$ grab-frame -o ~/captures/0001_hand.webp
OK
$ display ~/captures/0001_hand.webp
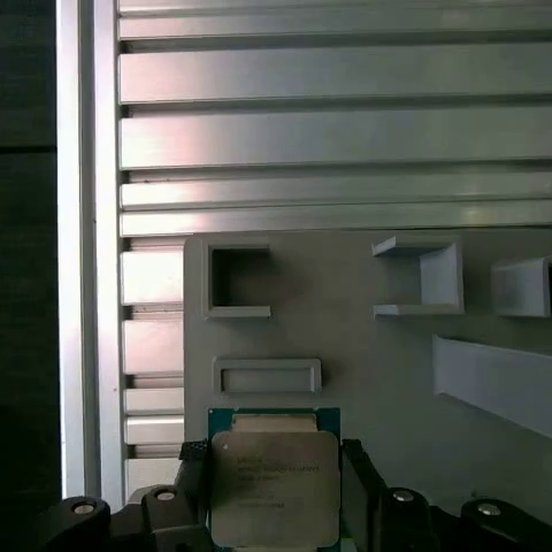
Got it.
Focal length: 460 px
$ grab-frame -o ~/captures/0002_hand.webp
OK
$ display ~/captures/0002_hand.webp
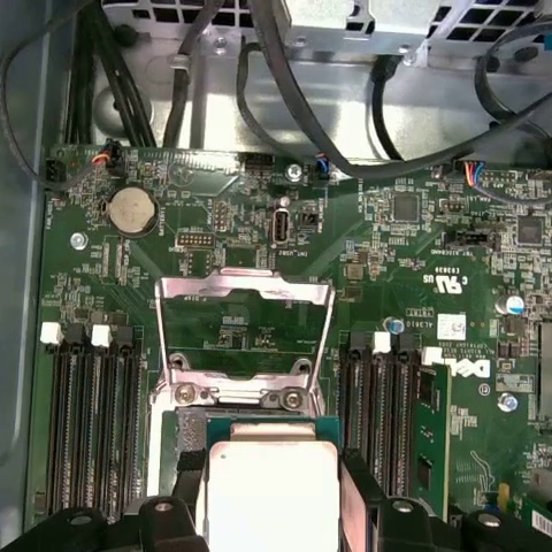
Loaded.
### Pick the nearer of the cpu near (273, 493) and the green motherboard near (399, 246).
The cpu.

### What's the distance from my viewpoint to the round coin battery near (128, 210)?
About 0.20 m.

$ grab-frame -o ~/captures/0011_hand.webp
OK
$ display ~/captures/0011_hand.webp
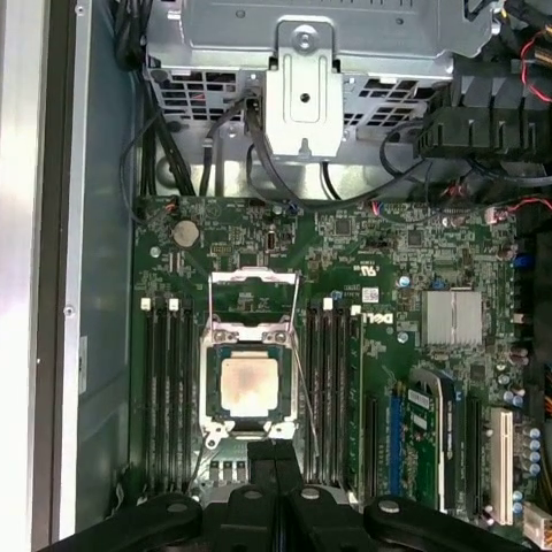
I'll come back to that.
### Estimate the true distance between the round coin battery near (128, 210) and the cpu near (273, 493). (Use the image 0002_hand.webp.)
About 0.13 m.

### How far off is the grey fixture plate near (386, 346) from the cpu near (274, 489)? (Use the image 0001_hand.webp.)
About 0.13 m.

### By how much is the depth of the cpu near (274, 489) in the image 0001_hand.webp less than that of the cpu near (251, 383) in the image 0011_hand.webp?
0.20 m.

